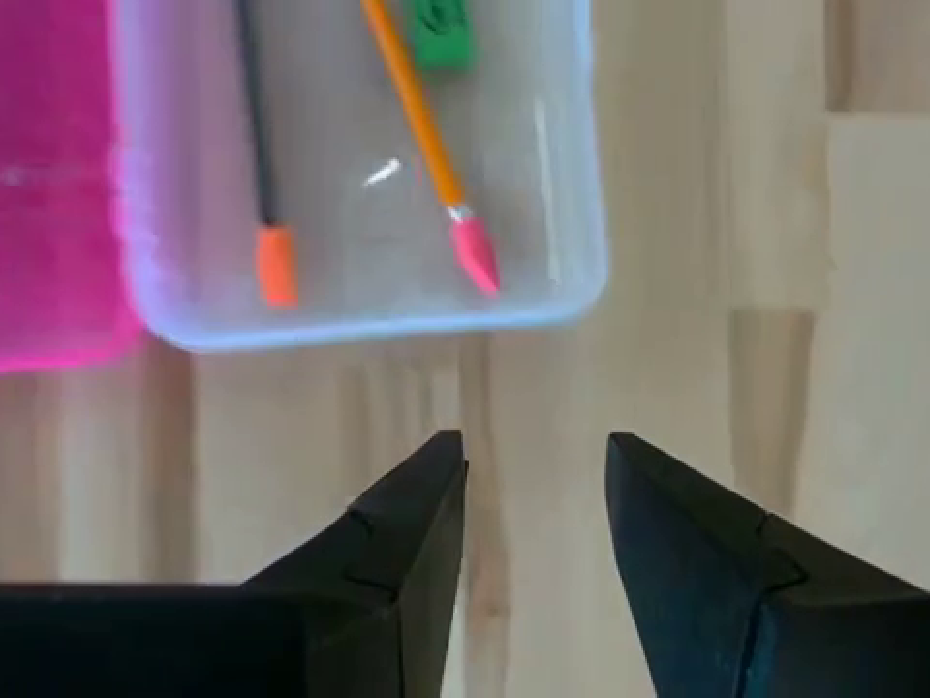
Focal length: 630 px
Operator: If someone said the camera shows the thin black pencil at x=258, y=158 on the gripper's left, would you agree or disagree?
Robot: Agree.
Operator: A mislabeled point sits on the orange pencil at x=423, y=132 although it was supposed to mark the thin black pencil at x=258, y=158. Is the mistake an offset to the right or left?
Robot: Right.
